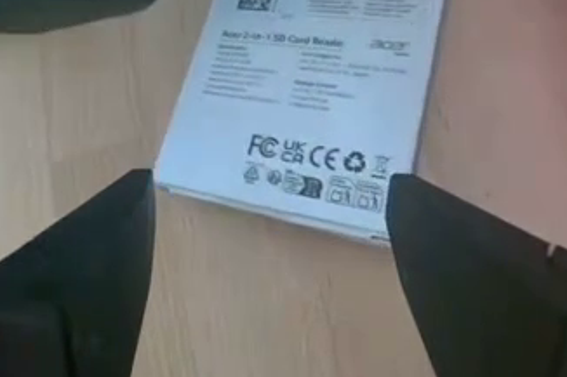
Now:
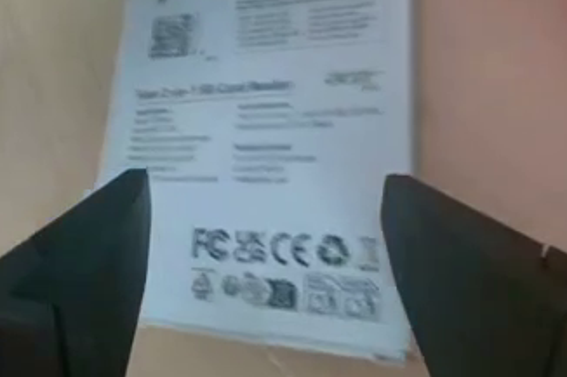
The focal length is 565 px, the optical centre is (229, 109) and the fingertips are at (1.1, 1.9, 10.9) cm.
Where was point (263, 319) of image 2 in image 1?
[293, 203]
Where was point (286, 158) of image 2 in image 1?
[331, 94]
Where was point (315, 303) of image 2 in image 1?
[335, 196]
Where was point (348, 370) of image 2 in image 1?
[349, 244]
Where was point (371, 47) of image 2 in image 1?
[408, 27]
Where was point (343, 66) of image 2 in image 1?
[385, 37]
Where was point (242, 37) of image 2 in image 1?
[313, 4]
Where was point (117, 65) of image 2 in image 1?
[210, 9]
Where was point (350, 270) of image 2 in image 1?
[365, 176]
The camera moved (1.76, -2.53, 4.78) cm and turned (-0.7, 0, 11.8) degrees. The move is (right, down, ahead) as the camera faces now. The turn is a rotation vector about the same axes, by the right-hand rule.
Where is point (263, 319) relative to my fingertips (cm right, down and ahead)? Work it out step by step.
In image 1: (293, 203)
Lens distortion: small
Corrected for the turn = (293, 203) rotated by (0.7, 0, -11.8) degrees = (310, 181)
Disparity in y = 181 - 319 = -138 px
Pixels from centre = 181 - 109 = 72 px
Depth = (focal length × move down - pixels from centre × move ahead) / disparity = (565 × (-2.53) - 72 × 4.78) / (-138) = (-1429.45 - 344.16) / (-138) = -1773.61 / (-138) = 12.9 cm
Right of the camera = (x - centre x) × depth / focal length = (263 - 229) × 12.9 / 565 = 0.8 cm
Down from the camera = (y - centre y) × depth / focal length = (319 - 109) × 12.9 / 565 = 4.8 cm
From the fingertips = (right, down, depth) - fingertips = (0.8, 4.8, 12.9) - (1.1, 1.9, 10.9) = (-0.3, 2.9, 2.0) cm
Is that point where the fingertips would close? no
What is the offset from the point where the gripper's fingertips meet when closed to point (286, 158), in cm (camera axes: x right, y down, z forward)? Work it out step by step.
In image 1: (331, 94)
Lens distortion: small
Corrected for the turn = (331, 94) rotated by (0.7, 0, -11.8) degrees = (325, 67)
Disparity in y = 67 - 158 = -91 px
Pixels from centre = 67 - 109 = -42 px
Depth = (focal length × move down - pixels from centre × move ahead) / disparity = (565 × (-2.53) - (-42) × 4.78) / (-91) = (-1429.45 - (-200.76)) / (-91) = -1228.69 / (-91) = 13.5 cm
Right of the camera = (x - centre x) × depth / focal length = (286 - 229) × 13.5 / 565 = 1.4 cm
Down from the camera = (y - centre y) × depth / focal length = (158 - 109) × 13.5 / 565 = 1.2 cm
From the fingertips = (right, down, depth) - fingertips = (1.4, 1.2, 13.5) - (1.1, 1.9, 10.9) = (0.3, -0.7, 2.6) cm
Is that point where the fingertips would close? no
